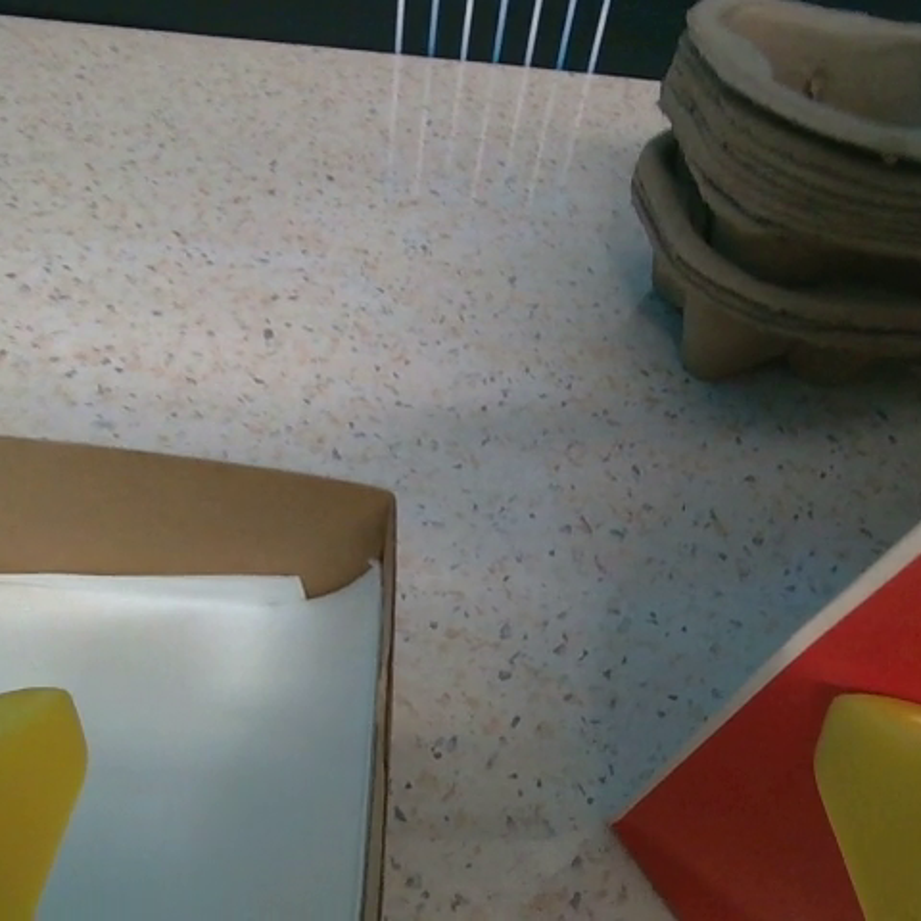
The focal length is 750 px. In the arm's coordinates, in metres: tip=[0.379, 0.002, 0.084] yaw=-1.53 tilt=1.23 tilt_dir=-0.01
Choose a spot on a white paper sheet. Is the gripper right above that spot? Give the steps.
White paper sheet: pixel (227, 701)
Spot straight below the gripper: (402, 883)
Gap right in the image ~ -0.041 m
Gap up in the image ~ 0.034 m
Image right, in the arm's axes = (cos(yaw), sin(yaw)) = (cos(-1.53), sin(-1.53)) = (0.041, -0.999)
Image up, in the arm's axes = (-sin(yaw), cos(yaw)) = (0.999, 0.041)
Move = gap right * image right + gap up * image up = -0.041 * (0.041, -0.999) + 0.034 * (0.999, 0.041) = (0.032, 0.042) m
Goal = tip + move = (0.379, 0.002) + (0.032, 0.042) = (0.411, 0.044) m
Distance to move = sqrt(0.032**2 + 0.042**2) = 0.053 m
Lined up (within 0.02 m)? 0.053 >= 0.02, so no
